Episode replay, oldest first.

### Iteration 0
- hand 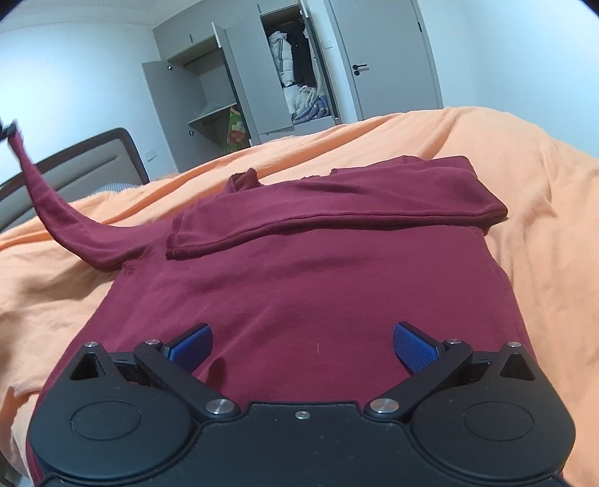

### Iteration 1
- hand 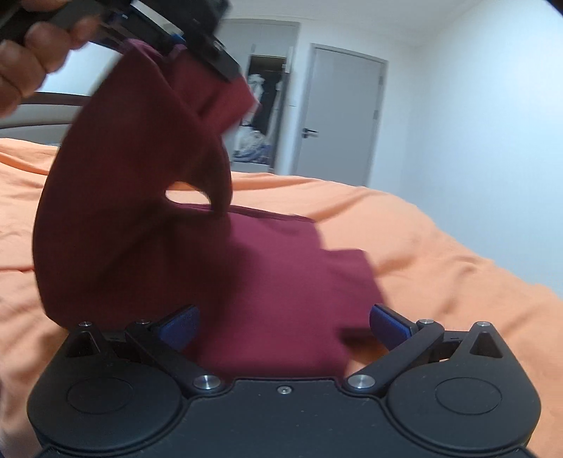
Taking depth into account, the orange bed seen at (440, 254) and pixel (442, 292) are 0.16 meters apart.
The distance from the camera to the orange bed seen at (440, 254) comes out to 0.39 meters.
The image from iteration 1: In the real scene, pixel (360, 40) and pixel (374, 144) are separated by 1.32 meters, point to point.
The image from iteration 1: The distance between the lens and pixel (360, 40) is 2.31 meters.
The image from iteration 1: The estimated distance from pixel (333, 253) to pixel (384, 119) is 2.96 meters.
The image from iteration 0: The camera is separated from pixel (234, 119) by 2.78 meters.
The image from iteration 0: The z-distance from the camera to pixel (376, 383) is 0.13 meters.
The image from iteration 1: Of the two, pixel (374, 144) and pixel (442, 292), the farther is pixel (374, 144).
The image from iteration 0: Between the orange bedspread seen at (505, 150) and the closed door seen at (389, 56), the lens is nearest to the orange bedspread.
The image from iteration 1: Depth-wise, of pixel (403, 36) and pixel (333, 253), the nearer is pixel (333, 253).
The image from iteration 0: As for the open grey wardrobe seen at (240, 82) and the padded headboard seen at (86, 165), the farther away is the open grey wardrobe.
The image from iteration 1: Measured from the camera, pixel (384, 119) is 2.65 meters away.
